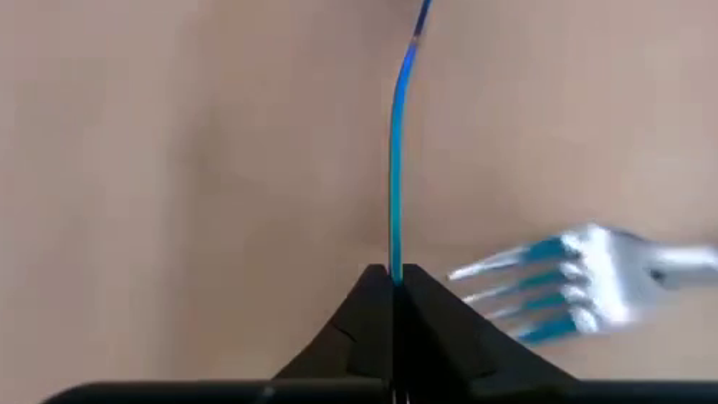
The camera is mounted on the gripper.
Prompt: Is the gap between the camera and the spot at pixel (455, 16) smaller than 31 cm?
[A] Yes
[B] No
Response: [A] Yes

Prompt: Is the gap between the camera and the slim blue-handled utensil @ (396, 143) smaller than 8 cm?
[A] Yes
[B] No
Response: [B] No

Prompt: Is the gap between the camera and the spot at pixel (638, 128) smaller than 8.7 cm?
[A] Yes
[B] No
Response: [B] No

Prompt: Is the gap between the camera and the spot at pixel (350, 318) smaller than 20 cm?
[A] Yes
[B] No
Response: [A] Yes

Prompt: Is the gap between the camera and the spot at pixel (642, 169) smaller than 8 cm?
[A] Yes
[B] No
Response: [B] No

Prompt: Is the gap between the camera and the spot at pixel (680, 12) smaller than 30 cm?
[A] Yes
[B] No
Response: [A] Yes

